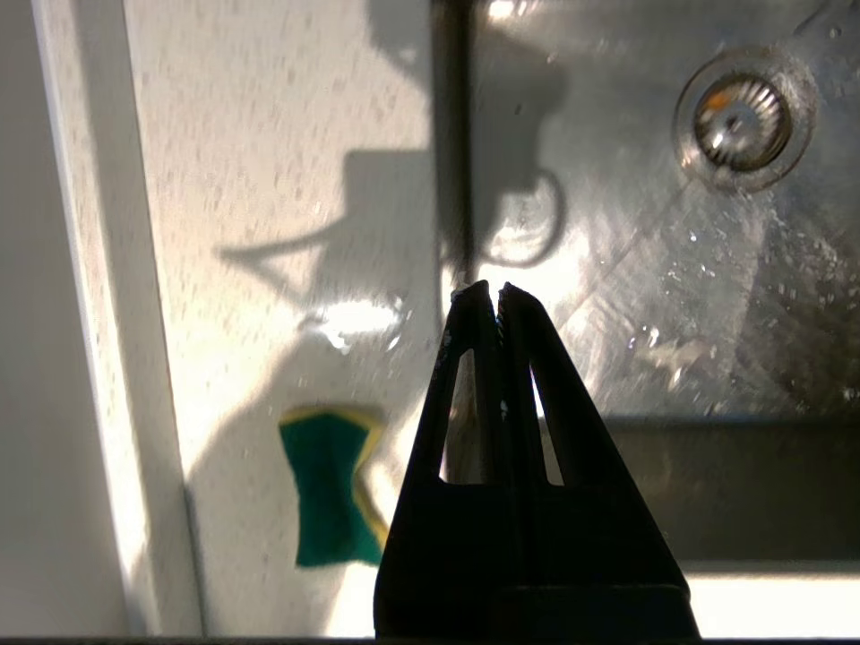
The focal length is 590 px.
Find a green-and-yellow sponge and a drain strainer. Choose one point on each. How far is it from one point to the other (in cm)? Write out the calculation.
Green-and-yellow sponge: at (327, 489), depth ≈ 32.2 cm
Drain strainer: at (742, 122), depth ≈ 51.3 cm
Offset in the image plane ≈ 42.3 cm
Depth offset = 51.3 - 32.2 = 19.1 cm
Distance = √(offset in the image plane² + depth offset²) = √(42.3² + 19.1²) = 46.4 cm
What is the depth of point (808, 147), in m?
0.516
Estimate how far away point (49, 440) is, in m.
0.241
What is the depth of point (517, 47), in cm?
50.2
